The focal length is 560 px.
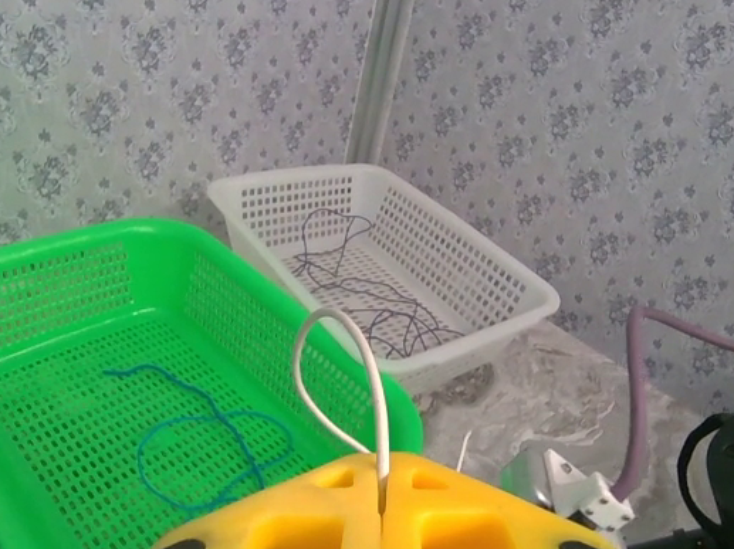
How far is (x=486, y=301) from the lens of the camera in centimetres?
64.9

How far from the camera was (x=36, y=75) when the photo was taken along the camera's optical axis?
0.533 m

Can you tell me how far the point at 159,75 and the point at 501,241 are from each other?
510mm

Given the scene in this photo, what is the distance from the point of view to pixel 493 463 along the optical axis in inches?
20.35

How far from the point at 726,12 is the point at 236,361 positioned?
0.615 meters

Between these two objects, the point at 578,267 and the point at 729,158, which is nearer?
the point at 729,158

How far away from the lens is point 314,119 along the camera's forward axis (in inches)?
33.14

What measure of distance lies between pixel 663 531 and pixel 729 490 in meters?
0.317

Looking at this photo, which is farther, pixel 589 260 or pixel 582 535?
pixel 589 260

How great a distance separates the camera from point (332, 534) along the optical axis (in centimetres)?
7.0

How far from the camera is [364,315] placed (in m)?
0.650

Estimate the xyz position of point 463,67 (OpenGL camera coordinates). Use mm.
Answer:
(137, 294, -788)

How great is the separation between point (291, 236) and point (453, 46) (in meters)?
0.359

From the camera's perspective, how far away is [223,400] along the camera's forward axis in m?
0.506

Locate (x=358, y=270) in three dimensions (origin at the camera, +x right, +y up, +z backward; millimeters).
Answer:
(-11, 6, -727)

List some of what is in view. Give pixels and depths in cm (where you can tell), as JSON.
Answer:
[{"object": "pale wire", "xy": [382, 417]}, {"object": "white basket", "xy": [480, 275], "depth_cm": 65.3}]

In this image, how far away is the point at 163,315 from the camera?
579 mm

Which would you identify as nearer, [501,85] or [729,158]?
[729,158]
